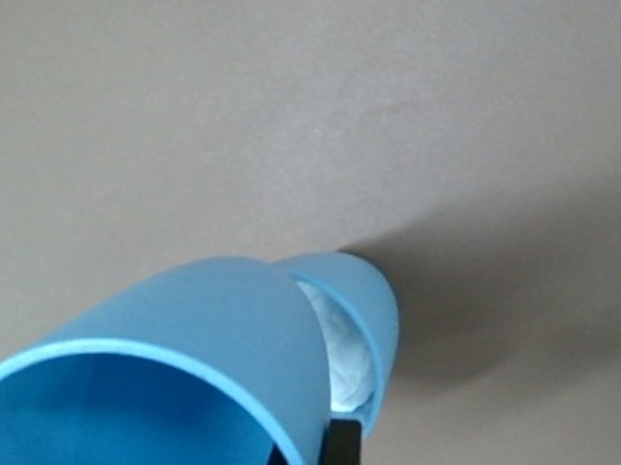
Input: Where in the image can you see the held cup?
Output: [135, 442]
